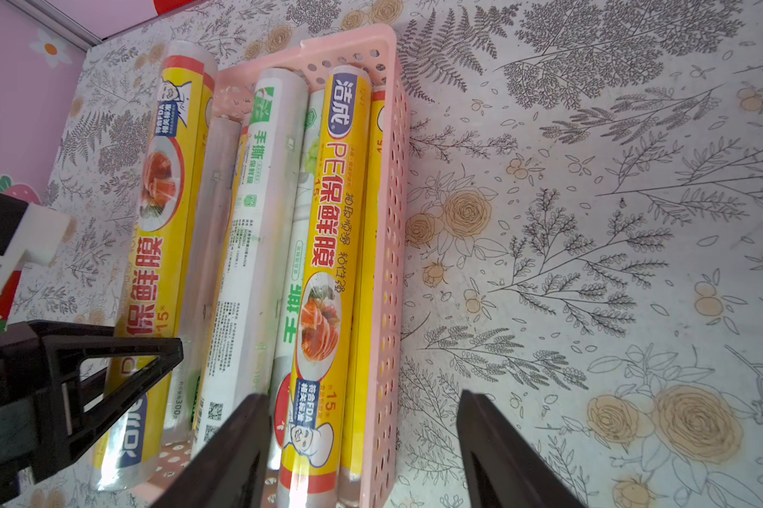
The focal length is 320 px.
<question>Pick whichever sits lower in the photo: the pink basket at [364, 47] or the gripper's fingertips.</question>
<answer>The gripper's fingertips.</answer>
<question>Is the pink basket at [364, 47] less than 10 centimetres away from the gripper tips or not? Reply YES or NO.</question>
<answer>NO.</answer>
